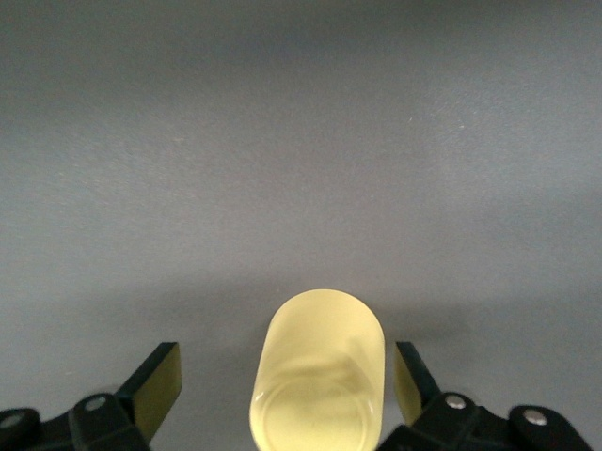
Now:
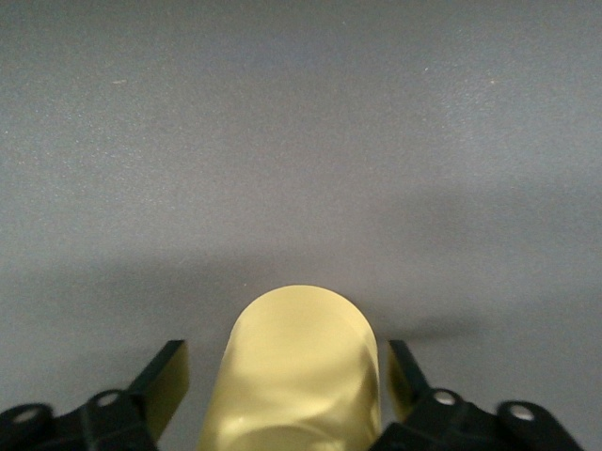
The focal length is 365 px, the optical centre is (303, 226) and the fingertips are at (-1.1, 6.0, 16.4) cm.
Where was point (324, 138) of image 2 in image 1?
[335, 175]
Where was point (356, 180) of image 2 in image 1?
[360, 206]
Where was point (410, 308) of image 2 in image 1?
[410, 306]
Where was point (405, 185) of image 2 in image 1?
[399, 208]
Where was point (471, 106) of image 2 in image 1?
[447, 145]
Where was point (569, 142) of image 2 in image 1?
[527, 169]
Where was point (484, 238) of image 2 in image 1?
[464, 246]
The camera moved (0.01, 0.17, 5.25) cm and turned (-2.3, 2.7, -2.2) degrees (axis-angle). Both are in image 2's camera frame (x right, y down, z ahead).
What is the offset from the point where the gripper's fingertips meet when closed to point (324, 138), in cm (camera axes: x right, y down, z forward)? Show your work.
Match in image 1: (335, 175)
Lens distortion: small
With the camera's turn undone = (335, 175) rotated by (2.3, -2.7, 2.2) degrees = (320, 161)
Parallax in y = 161 - 138 = 23 px
Pixels from centre = 161 - 226 = -65 px
Depth = (focal length * move down - pixels from centre * move ahead) / parallax = (365 * 0.17 - (-65) * 5.25) / 23 = (62.05 - (-341.25)) / 23 = 403.3 / 23 = 17.5 cm
Right of the camera = (x - centre x) * depth / focal length = (324 - 303) * 17.5 / 365 = 1.0 cm
Down from the camera = (y - centre y) * depth / focal length = (138 - 226) * 17.5 / 365 = -4.2 cm
From the fingertips = (right, down, depth) - fingertips = (1.0, -4.2, 17.5) - (-1.1, 6.0, 16.4) = (2.1, -10.2, 1.1) cm
Would the fingertips close on that exact spot? no
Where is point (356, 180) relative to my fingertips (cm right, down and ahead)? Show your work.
Match in image 1: (360, 206)
Lens distortion: small
With the camera's turn undone = (360, 206) rotated by (2.3, -2.7, 2.2) degrees = (344, 193)
Parallax in y = 193 - 180 = 13 px
Pixels from centre = 193 - 226 = -33 px
Depth = (focal length * move down - pixels from centre * move ahead) / parallax = (365 * 0.17 - (-33) * 5.25) / 13 = (62.05 - (-173.25)) / 13 = 235.3 / 13 = 18.1 cm
Right of the camera = (x - centre x) * depth / focal length = (356 - 303) * 18.1 / 365 = 2.6 cm
Down from the camera = (y - centre y) * depth / focal length = (180 - 226) * 18.1 / 365 = -2.3 cm
From the fingertips = (right, down, depth) - fingertips = (2.6, -2.3, 18.1) - (-1.1, 6.0, 16.4) = (3.7, -8.3, 1.7) cm
Would the fingertips close on that exact spot? no
